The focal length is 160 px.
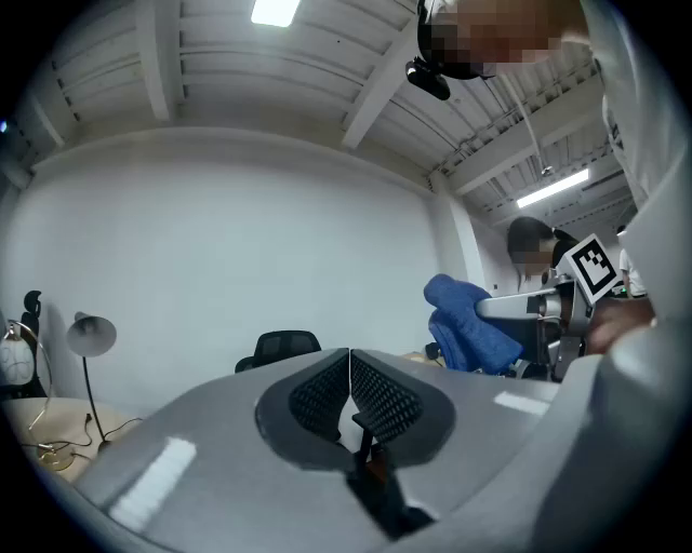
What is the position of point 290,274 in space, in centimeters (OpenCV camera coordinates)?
(-31.4, -0.4, 87.6)

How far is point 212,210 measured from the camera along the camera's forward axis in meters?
0.71

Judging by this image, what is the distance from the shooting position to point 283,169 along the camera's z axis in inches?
35.98

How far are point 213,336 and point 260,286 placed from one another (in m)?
0.36

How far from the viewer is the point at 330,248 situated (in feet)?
3.27

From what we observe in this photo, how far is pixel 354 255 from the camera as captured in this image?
1.06 meters

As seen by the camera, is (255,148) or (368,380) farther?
(255,148)

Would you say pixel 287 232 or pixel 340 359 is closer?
pixel 340 359

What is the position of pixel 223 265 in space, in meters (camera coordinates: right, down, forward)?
(-0.637, -0.054, 0.722)

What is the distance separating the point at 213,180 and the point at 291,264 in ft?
2.30

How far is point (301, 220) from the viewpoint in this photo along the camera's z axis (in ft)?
3.06

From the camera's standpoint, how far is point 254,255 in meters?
0.80

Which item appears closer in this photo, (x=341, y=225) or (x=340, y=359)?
(x=340, y=359)

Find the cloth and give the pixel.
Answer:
(466,327)

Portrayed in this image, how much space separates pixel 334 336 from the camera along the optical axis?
948 mm

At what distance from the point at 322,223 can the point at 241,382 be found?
3.319ft

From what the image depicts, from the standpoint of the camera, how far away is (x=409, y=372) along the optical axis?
0.243ft

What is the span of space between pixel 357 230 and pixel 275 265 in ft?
1.91
